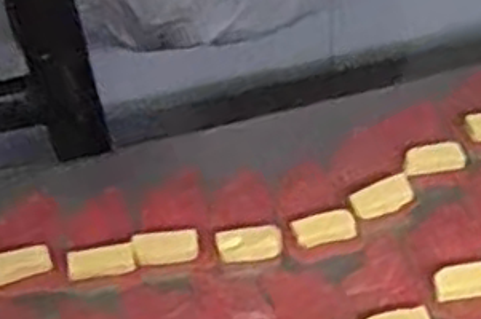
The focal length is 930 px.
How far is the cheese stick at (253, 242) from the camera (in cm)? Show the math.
Edge pixels: (216, 248), (282, 241)
Actual size ≈ 5.0 cm
Size in the image = √((282 - 216)² + (248 - 241)²) = 66 px
Depth = focal length · actual size / size in the image = 930 · 5.0 / 66 = 70.5 cm
